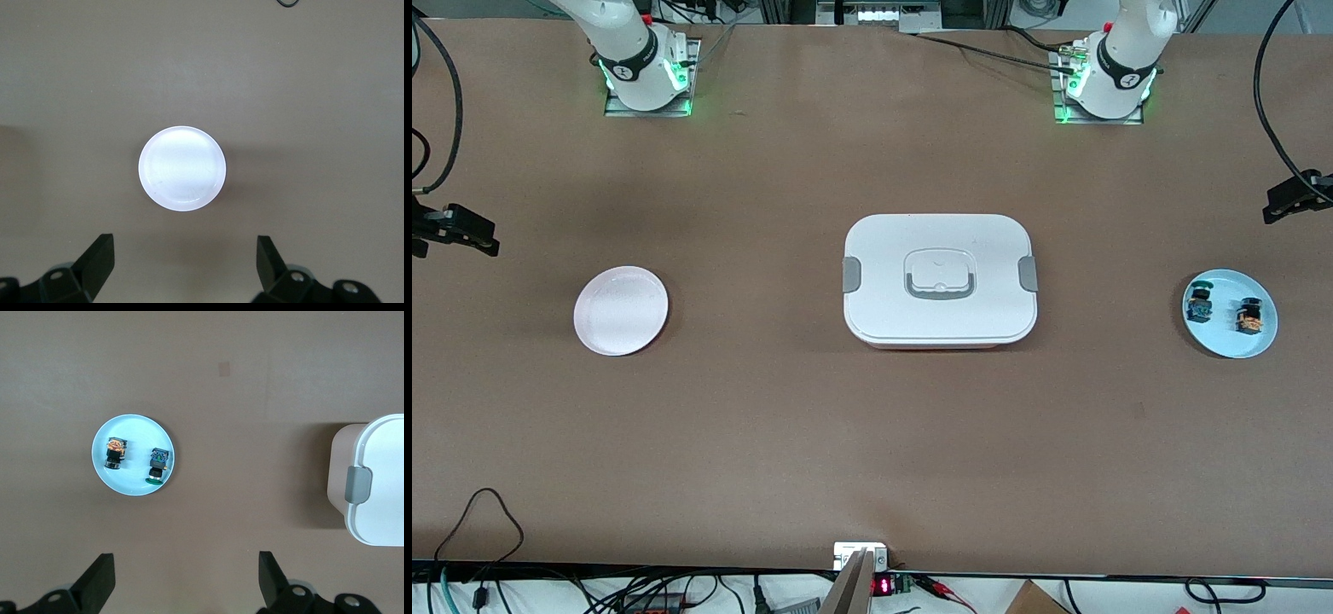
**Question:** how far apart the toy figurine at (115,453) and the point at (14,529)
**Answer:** About 34.0cm apart.

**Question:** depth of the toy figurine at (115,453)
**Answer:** Roughly 53.5cm from the viewpoint.

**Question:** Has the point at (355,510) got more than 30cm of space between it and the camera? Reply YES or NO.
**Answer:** YES

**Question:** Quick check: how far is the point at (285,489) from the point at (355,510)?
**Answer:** Best guess: 16.9cm.

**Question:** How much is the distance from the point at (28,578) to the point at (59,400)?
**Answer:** About 47.1cm, straight-line.

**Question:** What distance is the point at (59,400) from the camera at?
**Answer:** 53.8cm from the camera.

